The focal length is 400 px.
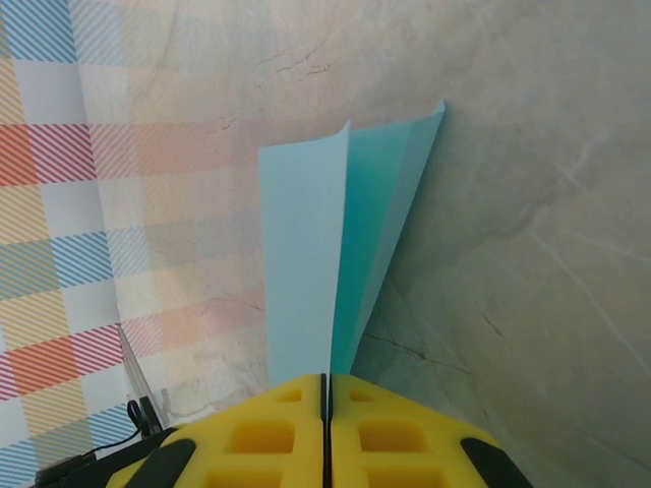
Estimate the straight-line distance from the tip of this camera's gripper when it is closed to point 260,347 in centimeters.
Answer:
9.7

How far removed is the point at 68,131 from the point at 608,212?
2.370ft

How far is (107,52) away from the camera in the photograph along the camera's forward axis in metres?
0.366

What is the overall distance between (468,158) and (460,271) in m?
0.024

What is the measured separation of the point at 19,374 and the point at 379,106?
799mm

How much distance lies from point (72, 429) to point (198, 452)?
0.856 meters

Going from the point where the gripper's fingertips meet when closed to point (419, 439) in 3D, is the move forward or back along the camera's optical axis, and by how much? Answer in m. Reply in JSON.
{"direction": "back", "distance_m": 0.026}

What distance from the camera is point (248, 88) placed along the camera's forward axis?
14.9cm

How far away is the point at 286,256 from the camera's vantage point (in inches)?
5.44

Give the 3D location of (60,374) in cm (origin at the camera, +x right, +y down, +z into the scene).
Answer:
(-45.6, 22.6, 69.4)

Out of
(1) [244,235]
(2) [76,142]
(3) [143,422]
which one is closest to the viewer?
(1) [244,235]

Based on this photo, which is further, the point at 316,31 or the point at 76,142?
the point at 76,142

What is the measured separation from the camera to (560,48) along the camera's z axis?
0.203 ft

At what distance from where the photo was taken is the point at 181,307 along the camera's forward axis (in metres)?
0.299

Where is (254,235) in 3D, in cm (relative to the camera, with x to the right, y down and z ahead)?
(-2.8, -0.4, 16.8)

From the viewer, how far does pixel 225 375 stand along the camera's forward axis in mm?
238

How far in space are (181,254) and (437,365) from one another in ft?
0.709

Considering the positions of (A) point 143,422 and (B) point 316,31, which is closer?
(B) point 316,31

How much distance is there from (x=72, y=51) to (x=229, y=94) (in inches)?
23.08

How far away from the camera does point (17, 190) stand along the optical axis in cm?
59.3

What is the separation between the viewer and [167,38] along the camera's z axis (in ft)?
0.714

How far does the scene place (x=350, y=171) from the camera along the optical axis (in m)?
0.103

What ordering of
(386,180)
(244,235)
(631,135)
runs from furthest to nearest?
(244,235)
(386,180)
(631,135)

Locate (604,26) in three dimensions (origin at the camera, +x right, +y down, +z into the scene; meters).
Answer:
(0.041, -0.032, 0.057)

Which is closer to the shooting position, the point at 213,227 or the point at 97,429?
the point at 213,227

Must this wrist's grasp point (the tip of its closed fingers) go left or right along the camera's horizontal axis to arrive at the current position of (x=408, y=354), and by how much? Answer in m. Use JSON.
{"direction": "right", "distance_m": 0.021}

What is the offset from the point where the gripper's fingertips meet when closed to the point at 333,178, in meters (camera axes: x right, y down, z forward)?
(0.002, -0.053, 0.014)
